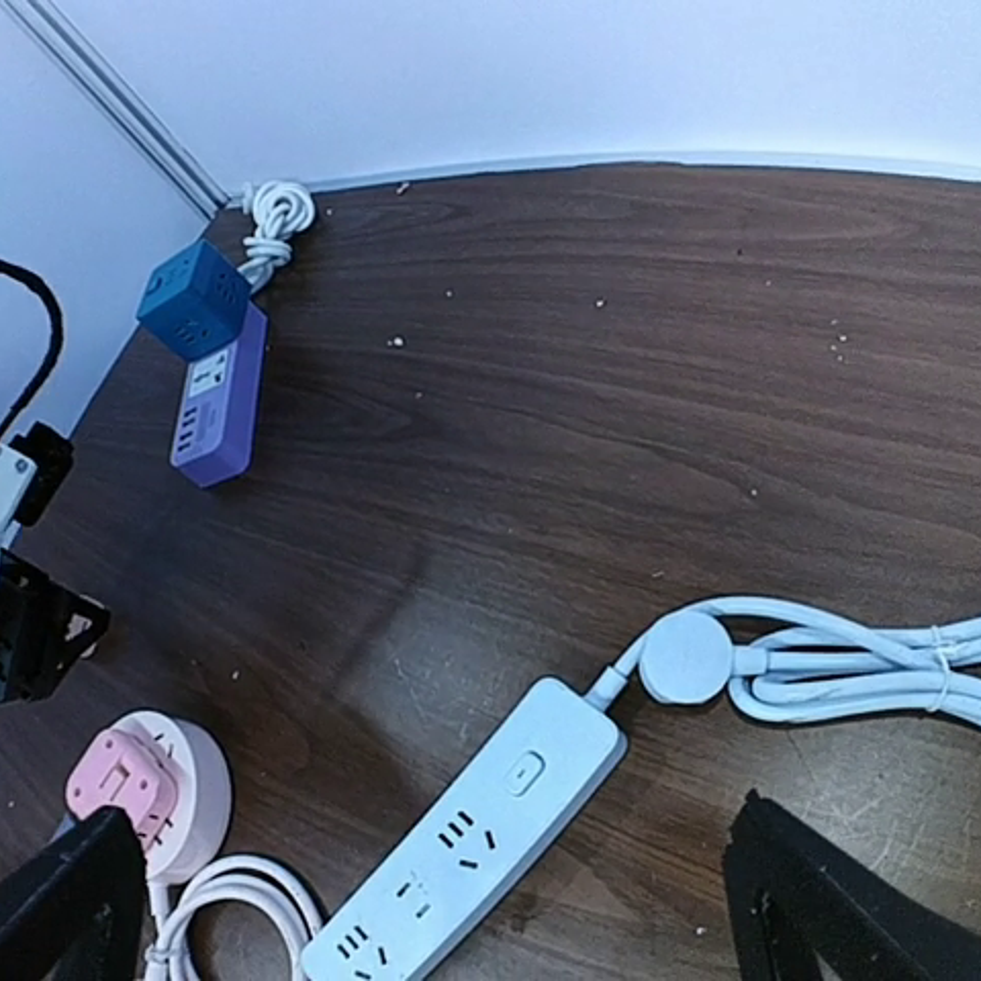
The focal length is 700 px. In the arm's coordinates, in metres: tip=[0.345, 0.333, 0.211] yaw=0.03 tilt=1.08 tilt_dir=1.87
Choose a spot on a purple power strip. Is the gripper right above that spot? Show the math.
Purple power strip: at (219, 393)
Going straight down, the gripper lands at: (664, 870)
Error right in the image: about -0.244 m
Error up in the image: about 0.318 m
Image right, in the arm's axes = (cos(yaw), sin(yaw)) = (cos(0.03), sin(0.03)) = (1.000, 0.030)
Image up, in the arm's axes = (-sin(yaw), cos(yaw)) = (-0.030, 1.000)
Move = error right * image right + error up * image up = -0.244 * (1.000, 0.030) + 0.318 * (-0.030, 1.000) = (-0.254, 0.311) m
Target = tip + move = (0.345, 0.333) + (-0.254, 0.311) = (0.091, 0.644) m
Length of the move = sqrt((-0.254)^2 + 0.311^2) = 0.402 m
Lined up (within 0.02 m)? 0.402 >= 0.02, so no
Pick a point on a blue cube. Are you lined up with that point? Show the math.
Blue cube: at (195, 299)
Going straight down, the gripper lands at: (664, 870)
Error right in the image: about -0.234 m
Error up in the image: about 0.364 m
Image right, in the arm's axes = (cos(yaw), sin(yaw)) = (cos(0.03), sin(0.03)) = (1.000, 0.030)
Image up, in the arm's axes = (-sin(yaw), cos(yaw)) = (-0.030, 1.000)
Move = error right * image right + error up * image up = -0.234 * (1.000, 0.030) + 0.364 * (-0.030, 1.000) = (-0.245, 0.357) m
Target = tip + move = (0.345, 0.333) + (-0.245, 0.357) = (0.100, 0.690) m
Length of the move = sqrt((-0.245)^2 + 0.357^2) = 0.433 m
Lined up (within 0.02 m)? 0.433 >= 0.02, so no
